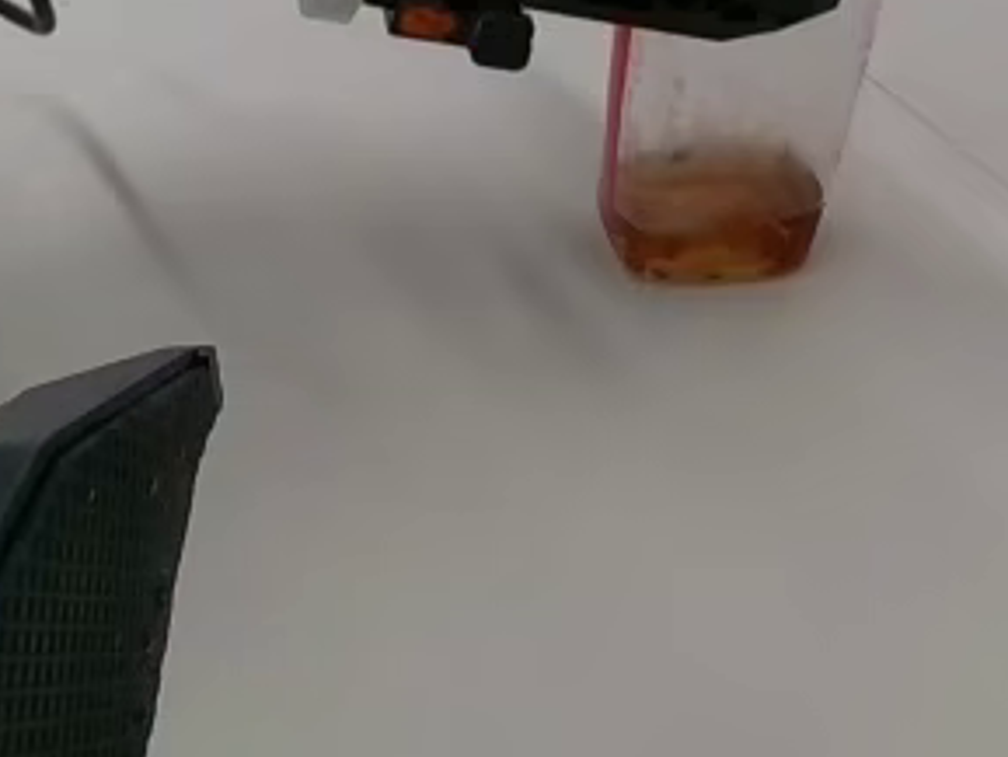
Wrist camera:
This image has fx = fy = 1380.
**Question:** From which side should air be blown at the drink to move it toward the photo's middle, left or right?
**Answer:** Right.

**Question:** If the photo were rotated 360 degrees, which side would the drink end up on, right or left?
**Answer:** Right.

